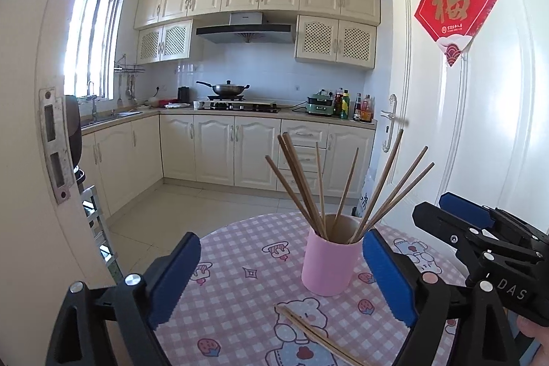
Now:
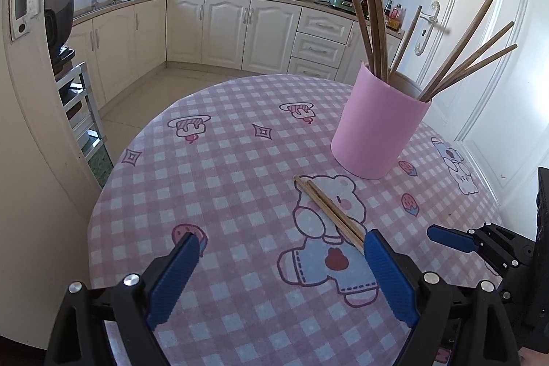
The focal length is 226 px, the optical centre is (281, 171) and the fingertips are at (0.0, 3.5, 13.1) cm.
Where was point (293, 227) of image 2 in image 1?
[274, 336]
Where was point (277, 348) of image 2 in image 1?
out of view
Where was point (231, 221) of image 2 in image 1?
[234, 335]
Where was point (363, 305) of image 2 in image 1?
out of view
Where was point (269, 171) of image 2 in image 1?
[256, 302]
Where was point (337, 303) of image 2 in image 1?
out of view
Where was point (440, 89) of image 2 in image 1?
[368, 228]
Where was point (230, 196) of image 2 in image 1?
[232, 320]
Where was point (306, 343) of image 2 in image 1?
out of view
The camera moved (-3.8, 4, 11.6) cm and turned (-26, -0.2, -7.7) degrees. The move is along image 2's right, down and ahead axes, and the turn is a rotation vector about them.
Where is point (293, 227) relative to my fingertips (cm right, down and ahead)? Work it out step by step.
In image 1: (274, 336)
Lens distortion: too large to triangulate
Depth ≈ 18.4 cm
Right of the camera = (x − centre x) × depth ÷ focal length = (293 − 281) × 18.4 ÷ 226 = 1.0 cm
Down from the camera = (y − centre y) × depth ÷ focal length = (227 − 171) × 18.4 ÷ 226 = 4.6 cm
From the fingertips = (right, down, depth) − fingertips = (1.0, 4.6, 18.4) − (0.0, 3.5, 13.1) = (1.0, 1.1, 5.3) cm
Between the fingers? no
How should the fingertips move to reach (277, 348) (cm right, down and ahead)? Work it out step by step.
In image 1: out of view, so can't triangulate
Depth ≈ 11.5 cm
Right of the camera ≈ -0.3 cm
Down from the camera ≈ 11.7 cm
From the fingertips = (right, down, depth) − fingertips = (-0.3, 11.7, 11.5) − (0.0, 3.5, 13.1) = (-0.3, 8.2, -1.6) cm
Between the fingers? no
